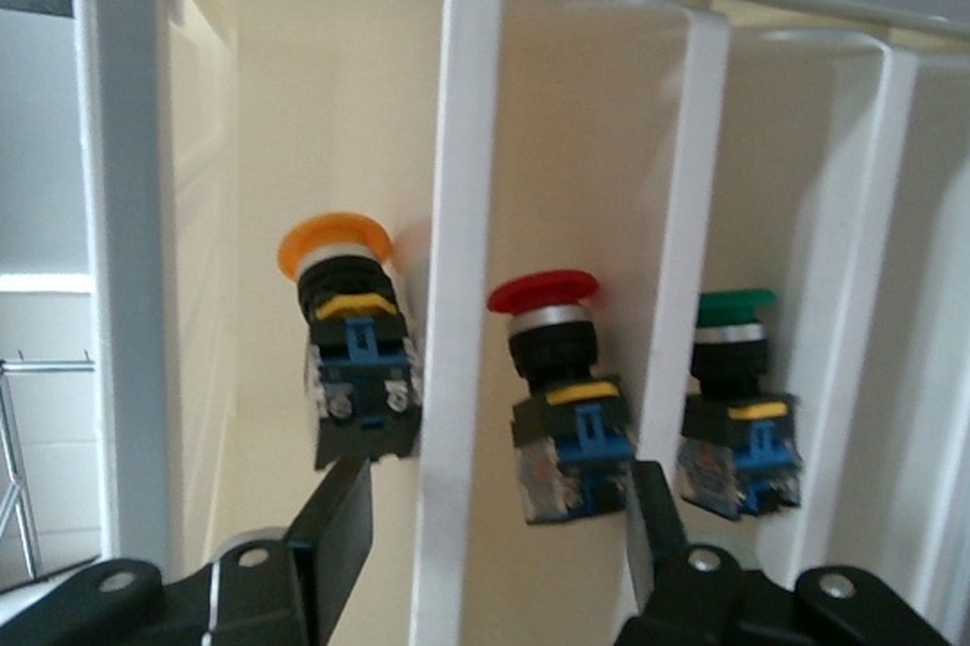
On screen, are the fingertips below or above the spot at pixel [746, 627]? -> above
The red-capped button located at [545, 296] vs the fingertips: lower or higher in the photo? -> higher
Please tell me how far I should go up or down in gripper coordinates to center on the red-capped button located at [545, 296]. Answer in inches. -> up: 1.7 inches
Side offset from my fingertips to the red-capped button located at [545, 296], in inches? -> right: 0.5 inches
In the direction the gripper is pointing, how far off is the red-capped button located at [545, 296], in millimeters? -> 66 millimeters
